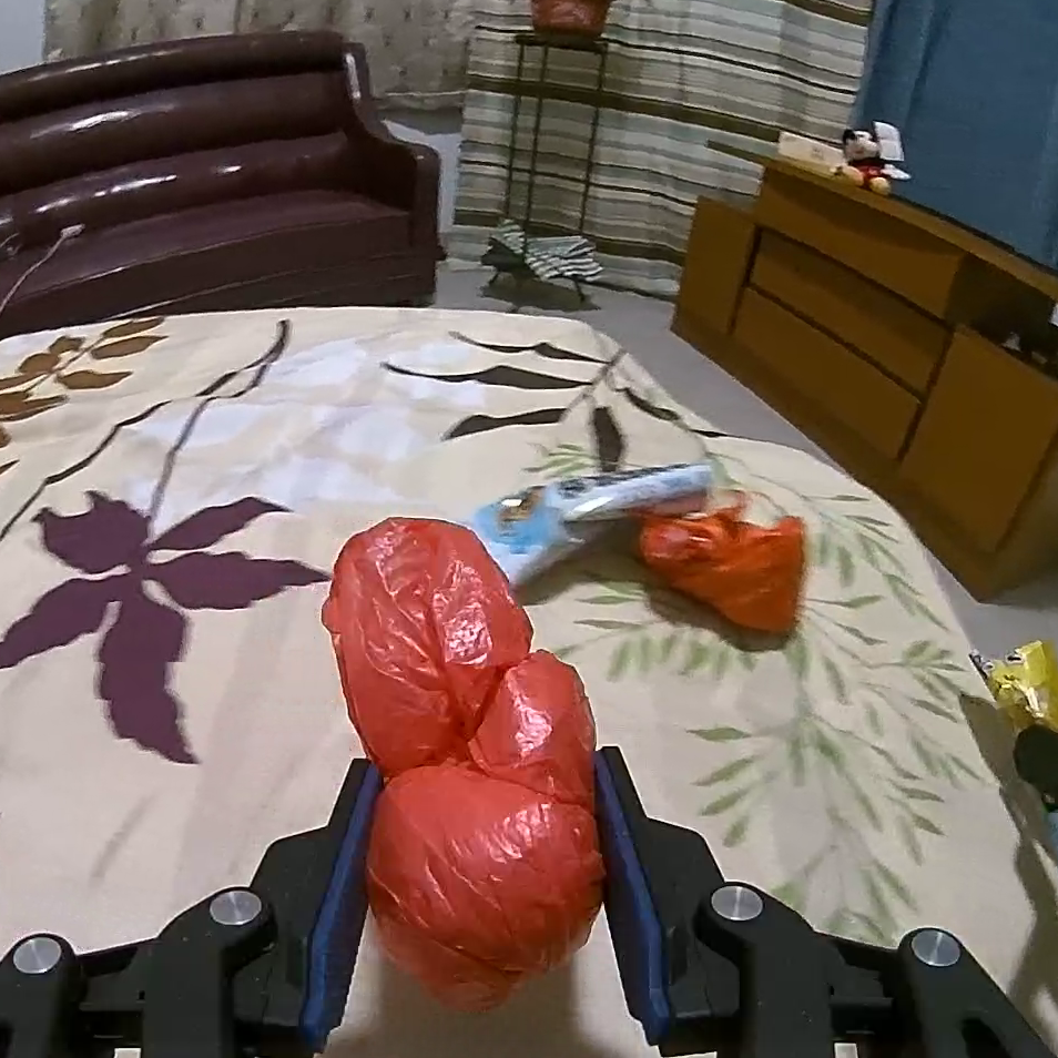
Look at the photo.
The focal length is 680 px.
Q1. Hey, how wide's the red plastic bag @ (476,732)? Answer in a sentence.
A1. To grasp the red plastic bag @ (476,732), the gripper must open about 0.036 meters.

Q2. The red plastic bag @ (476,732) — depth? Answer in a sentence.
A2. The red plastic bag @ (476,732) appears at a camera distance of 0.111 meters.

